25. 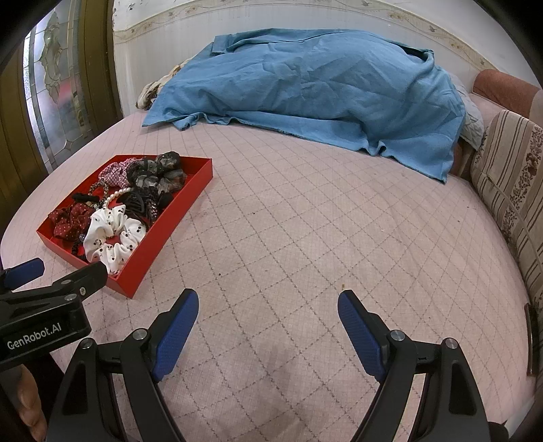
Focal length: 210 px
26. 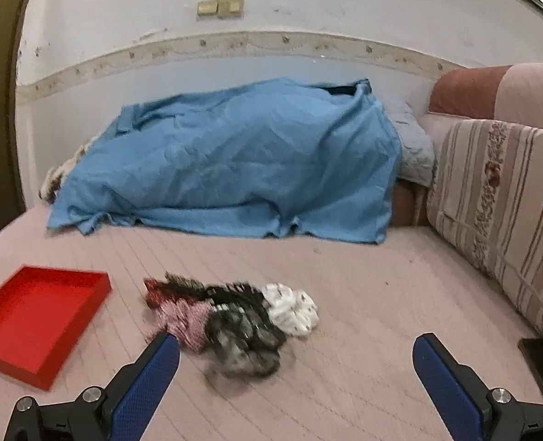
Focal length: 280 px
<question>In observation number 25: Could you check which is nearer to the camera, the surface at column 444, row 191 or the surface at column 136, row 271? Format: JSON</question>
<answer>{"estimate": "surface at column 136, row 271"}</answer>
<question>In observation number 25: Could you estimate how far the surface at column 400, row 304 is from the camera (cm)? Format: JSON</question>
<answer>{"estimate_cm": 19}</answer>
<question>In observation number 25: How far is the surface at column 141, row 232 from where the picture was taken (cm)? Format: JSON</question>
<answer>{"estimate_cm": 20}</answer>
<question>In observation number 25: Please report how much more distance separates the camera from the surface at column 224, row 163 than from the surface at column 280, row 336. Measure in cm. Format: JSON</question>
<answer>{"estimate_cm": 20}</answer>
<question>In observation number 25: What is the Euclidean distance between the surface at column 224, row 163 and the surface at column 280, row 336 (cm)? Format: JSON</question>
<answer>{"estimate_cm": 30}</answer>
